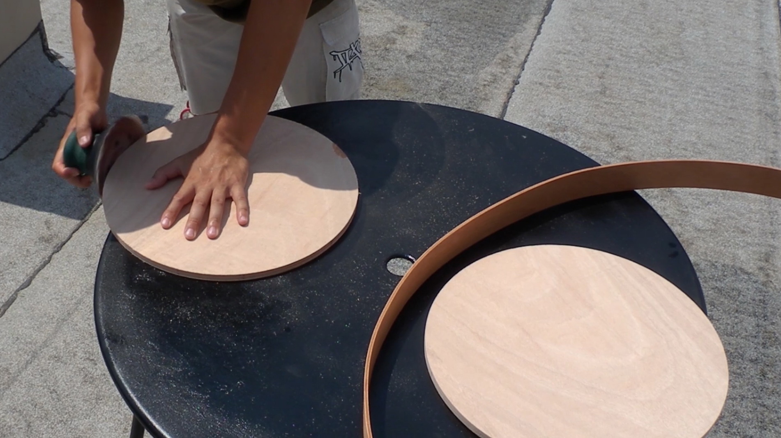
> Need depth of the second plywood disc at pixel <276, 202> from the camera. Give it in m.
It's 1.20 m away.
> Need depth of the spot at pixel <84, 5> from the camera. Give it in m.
It's 1.30 m away.
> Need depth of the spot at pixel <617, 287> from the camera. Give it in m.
It's 1.09 m away.
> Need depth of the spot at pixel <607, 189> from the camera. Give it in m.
It's 1.26 m away.
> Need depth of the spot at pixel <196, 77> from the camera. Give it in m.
It's 1.61 m away.
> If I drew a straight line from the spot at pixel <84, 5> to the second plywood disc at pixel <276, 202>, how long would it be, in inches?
~18 in
